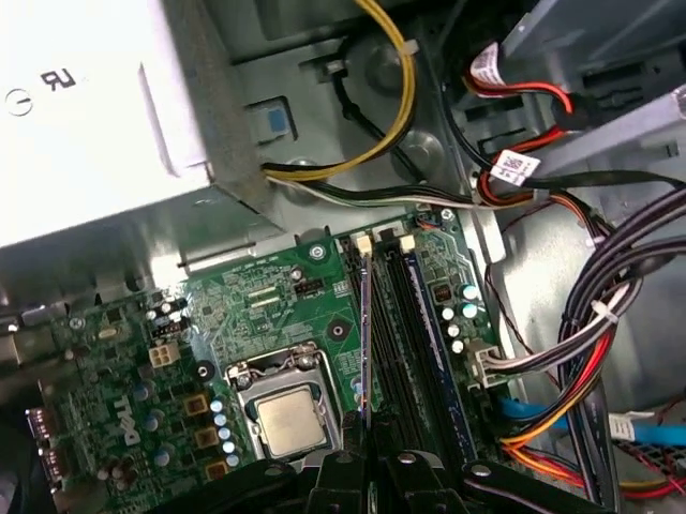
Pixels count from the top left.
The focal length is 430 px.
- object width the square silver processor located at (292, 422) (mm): 31
